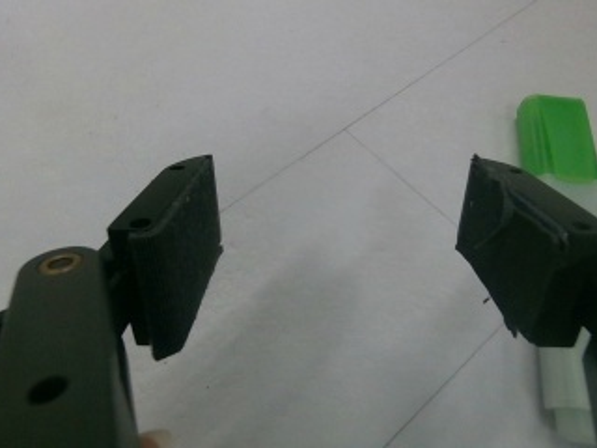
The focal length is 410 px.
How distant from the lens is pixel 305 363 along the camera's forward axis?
4.84 inches

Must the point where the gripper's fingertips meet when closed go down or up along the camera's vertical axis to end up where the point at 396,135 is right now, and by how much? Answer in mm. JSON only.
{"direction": "up", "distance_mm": 32}

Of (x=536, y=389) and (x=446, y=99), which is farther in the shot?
(x=446, y=99)

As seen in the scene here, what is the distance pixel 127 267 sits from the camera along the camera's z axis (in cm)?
8.0

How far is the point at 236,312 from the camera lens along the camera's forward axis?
0.132 meters

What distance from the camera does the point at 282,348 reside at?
0.125 m

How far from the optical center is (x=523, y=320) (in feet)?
0.271

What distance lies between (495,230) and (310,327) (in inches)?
2.51

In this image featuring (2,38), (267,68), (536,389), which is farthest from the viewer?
(2,38)

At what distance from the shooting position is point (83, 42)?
0.206m

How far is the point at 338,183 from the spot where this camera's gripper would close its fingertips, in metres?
0.050

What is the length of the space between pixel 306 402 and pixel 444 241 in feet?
0.233

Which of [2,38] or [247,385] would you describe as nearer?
[247,385]

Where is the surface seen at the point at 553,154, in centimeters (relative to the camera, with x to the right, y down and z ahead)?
(9.0, -2.5, 13.9)

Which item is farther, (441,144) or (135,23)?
(135,23)

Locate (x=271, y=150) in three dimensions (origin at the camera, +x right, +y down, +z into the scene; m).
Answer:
(-0.011, -0.030, 0.165)

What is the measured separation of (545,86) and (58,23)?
242 millimetres

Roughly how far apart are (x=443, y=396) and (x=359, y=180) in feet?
0.264

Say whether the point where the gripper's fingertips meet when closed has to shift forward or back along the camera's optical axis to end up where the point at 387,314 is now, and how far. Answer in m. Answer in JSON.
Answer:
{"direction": "forward", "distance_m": 0.022}

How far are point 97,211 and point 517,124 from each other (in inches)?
6.65

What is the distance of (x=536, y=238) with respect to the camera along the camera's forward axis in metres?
0.077

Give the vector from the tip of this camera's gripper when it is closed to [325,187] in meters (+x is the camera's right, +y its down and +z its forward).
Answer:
(0.002, -0.009, 0.047)

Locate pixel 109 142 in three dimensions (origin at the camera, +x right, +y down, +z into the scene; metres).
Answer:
(-0.079, -0.034, 0.171)

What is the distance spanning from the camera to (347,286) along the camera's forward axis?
0.135 meters

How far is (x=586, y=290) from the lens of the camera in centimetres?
7.4

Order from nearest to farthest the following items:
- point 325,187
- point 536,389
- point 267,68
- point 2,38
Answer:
point 536,389, point 325,187, point 267,68, point 2,38

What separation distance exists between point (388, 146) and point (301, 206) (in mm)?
45
